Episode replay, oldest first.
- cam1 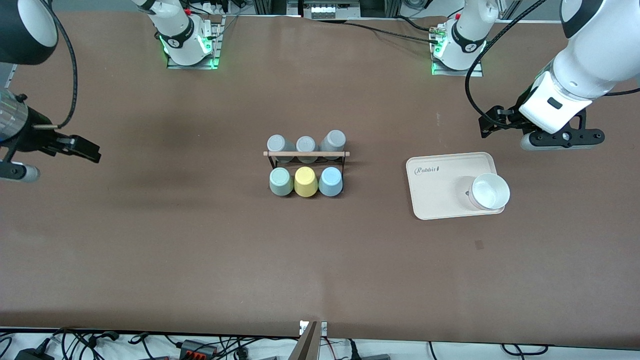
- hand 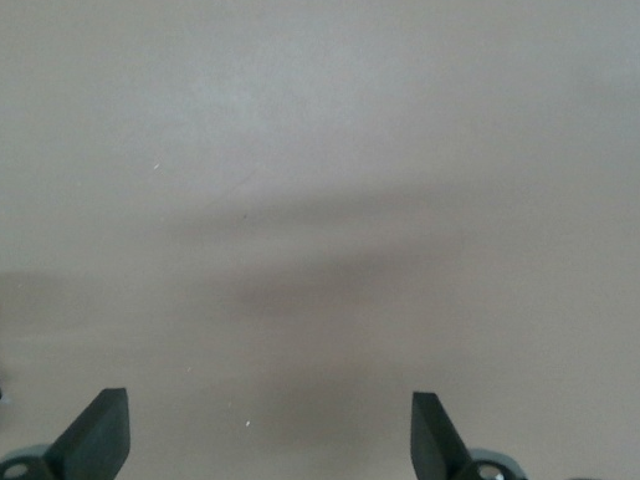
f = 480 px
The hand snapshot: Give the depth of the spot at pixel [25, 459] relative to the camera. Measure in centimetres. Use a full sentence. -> From the lens, the spot at pixel [25, 459] is about 12 cm away.
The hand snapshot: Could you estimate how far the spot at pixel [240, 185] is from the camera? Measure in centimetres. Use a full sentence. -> The spot at pixel [240, 185] sits 53 cm from the camera.
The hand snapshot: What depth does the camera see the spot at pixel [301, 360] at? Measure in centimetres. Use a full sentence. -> The spot at pixel [301, 360] lies at roughly 58 cm from the camera.
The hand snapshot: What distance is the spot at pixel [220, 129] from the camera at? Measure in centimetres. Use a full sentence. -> The spot at pixel [220, 129] has a depth from the camera of 52 cm.
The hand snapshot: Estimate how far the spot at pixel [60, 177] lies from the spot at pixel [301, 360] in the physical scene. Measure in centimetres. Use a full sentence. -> The actual distance between the spot at pixel [301, 360] and the spot at pixel [60, 177] is close to 34 cm.
